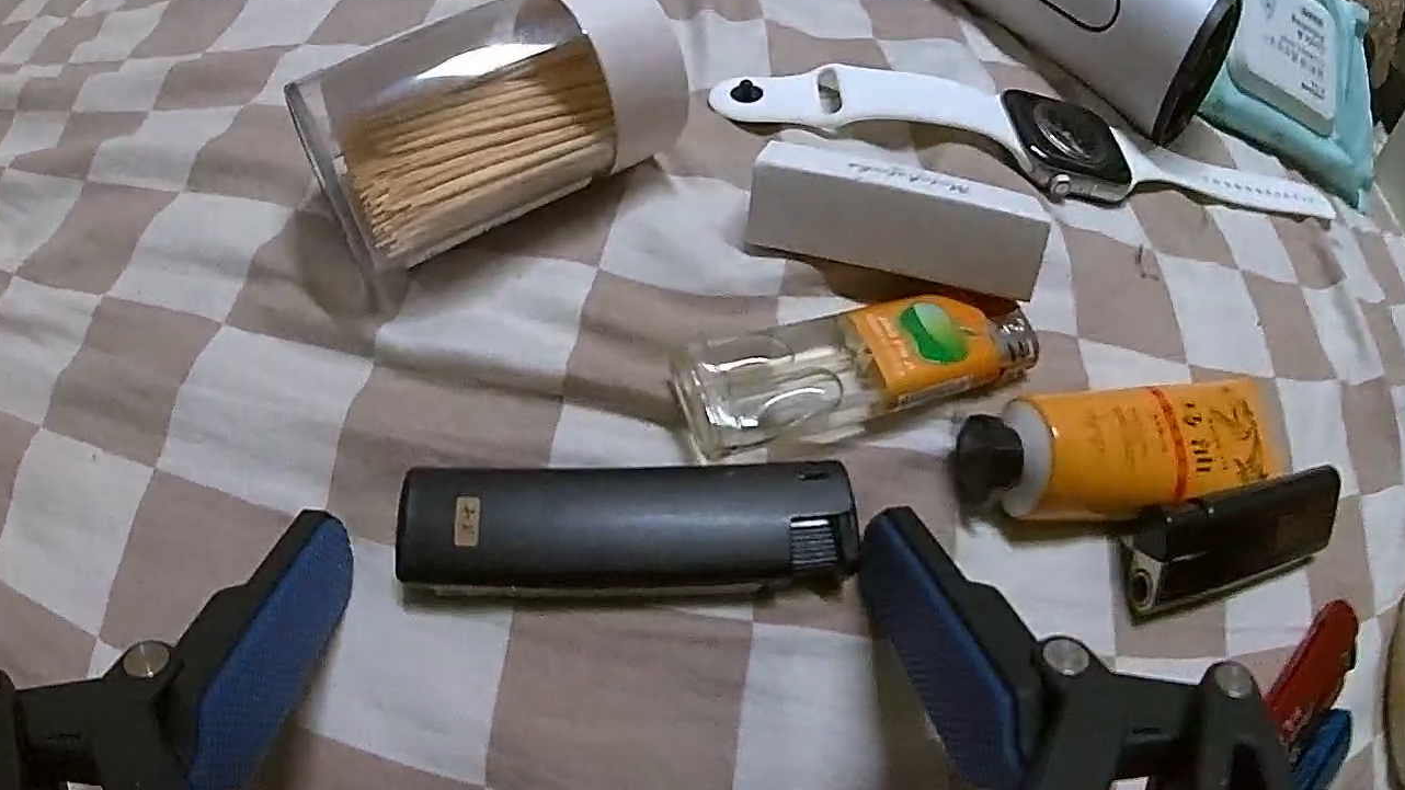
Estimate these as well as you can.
Q1. As seen in the frame, should the small white box near (x=868, y=210) be carried up or down to reach the matte black bar-shaped lighter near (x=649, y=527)?
A1. down

Q2. With the matte black bar-shaped lighter as the goal, is the required motion of the small white box near (x=868, y=210) to the left or to the right in the image?
A2. left

Q3. From this view, does the matte black bar-shaped lighter appear wider than 0.01 metres? (yes/no)
A3. yes

